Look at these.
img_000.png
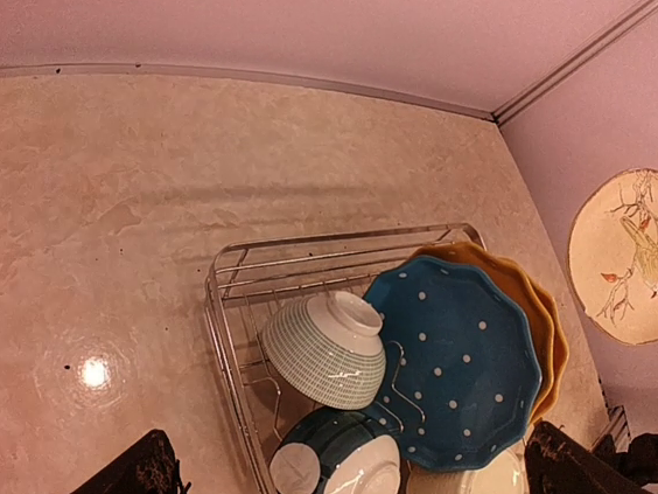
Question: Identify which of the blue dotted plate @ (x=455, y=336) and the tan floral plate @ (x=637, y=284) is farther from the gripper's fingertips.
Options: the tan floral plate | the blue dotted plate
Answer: the tan floral plate

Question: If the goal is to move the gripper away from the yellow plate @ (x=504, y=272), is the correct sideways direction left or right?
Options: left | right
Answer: left

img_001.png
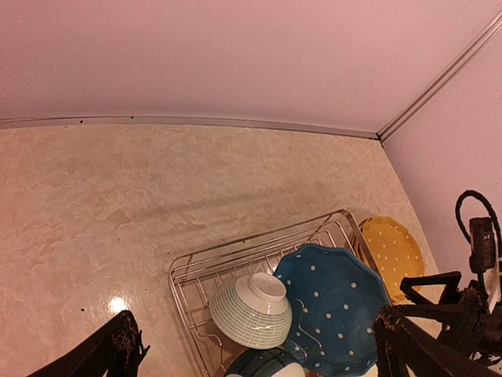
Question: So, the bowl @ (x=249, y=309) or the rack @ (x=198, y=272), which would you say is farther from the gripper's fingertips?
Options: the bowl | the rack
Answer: the rack

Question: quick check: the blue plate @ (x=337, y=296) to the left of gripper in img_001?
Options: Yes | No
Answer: No

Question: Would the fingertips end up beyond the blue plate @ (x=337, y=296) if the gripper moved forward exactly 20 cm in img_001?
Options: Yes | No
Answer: Yes

